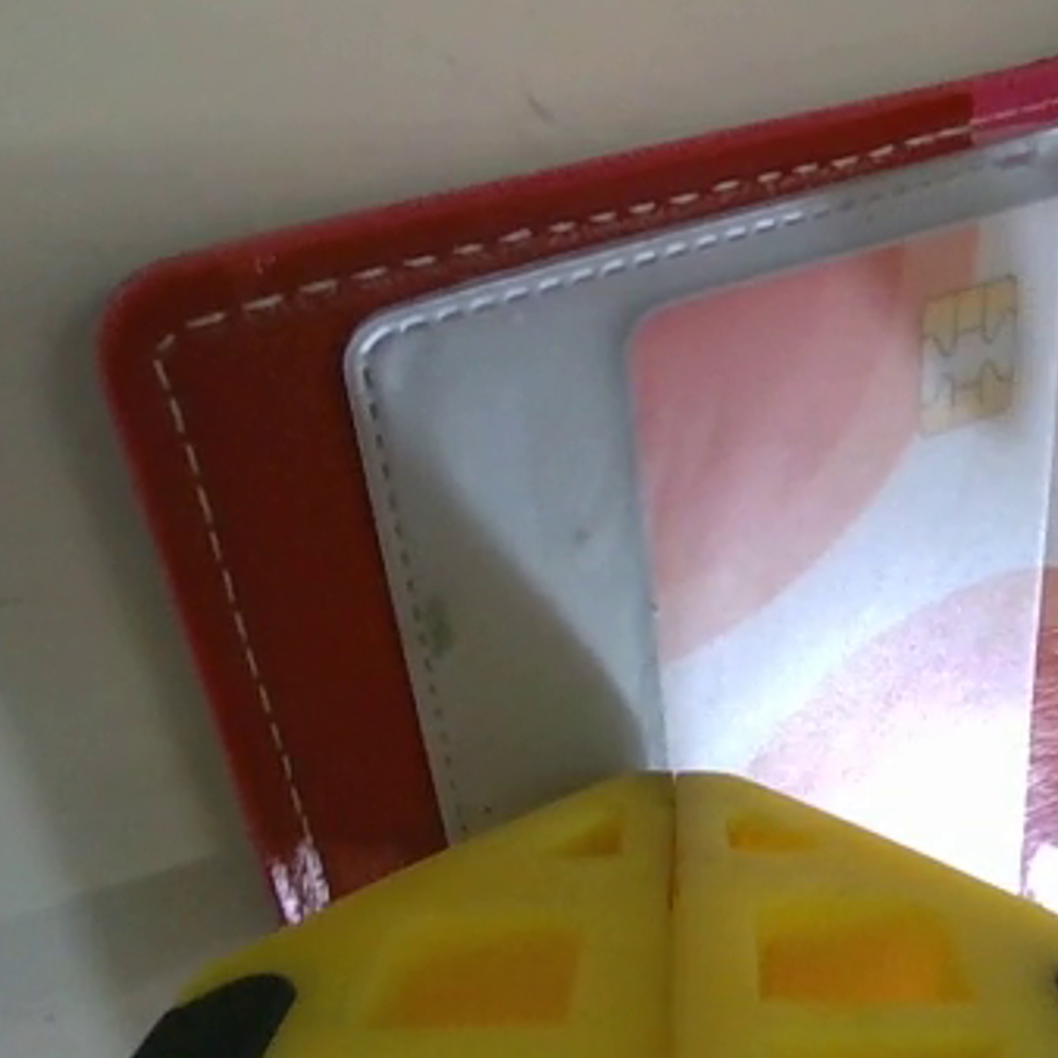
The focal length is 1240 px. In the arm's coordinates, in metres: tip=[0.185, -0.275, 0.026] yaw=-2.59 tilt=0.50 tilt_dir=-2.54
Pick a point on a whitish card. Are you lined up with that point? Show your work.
Whitish card: at (906, 571)
Going straight down, the gripper lands at: (622, 766)
Error right in the image ≈ 0.024 m
Error up in the image ≈ 0.014 m
Image right, in the arm's axes = (cos(yaw), sin(yaw)) = (cos(-2.59), sin(-2.59)) = (-0.852, -0.524)
Image up, in the arm's axes = (-sin(yaw), cos(yaw)) = (0.524, -0.852)
Move = error right · image right + error up · image up = 0.024 · (-0.852, -0.524) + 0.014 · (0.524, -0.852) = (-0.013, -0.025) m
Goal = tip + move = (0.185, -0.275) + (-0.013, -0.025) = (0.172, -0.300) m
Distance to move = √((-0.013)² + (-0.025)²) = 0.028 m
Lined up (within 0.02 m)? 0.028 ≥ 0.02, so no
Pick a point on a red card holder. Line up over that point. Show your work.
Red card holder: at (233, 446)
Going straight down, the gripper lands at: (622, 766)
Error right in the image ≈ -0.025 m
Error up in the image ≈ 0.038 m
Image right, in the arm's axes = (cos(yaw), sin(yaw)) = (cos(-2.59), sin(-2.59)) = (-0.852, -0.524)
Image up, in the arm's axes = (-sin(yaw), cos(yaw)) = (0.524, -0.852)
Move = error right · image right + error up · image up = -0.025 · (-0.852, -0.524) + 0.038 · (0.524, -0.852) = (0.041, -0.019) m
Goal = tip + move = (0.185, -0.275) + (0.041, -0.019) = (0.226, -0.294) m
Distance to move = √(0.041² + (-0.019)²) = 0.045 m
Lined up already (within 0.02 m)? 0.045 ≥ 0.02, so no
